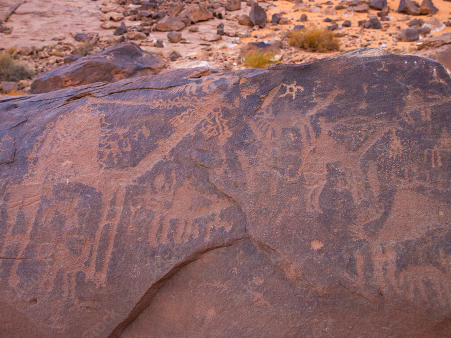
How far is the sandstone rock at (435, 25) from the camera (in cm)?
660.5
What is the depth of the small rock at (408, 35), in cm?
601.6
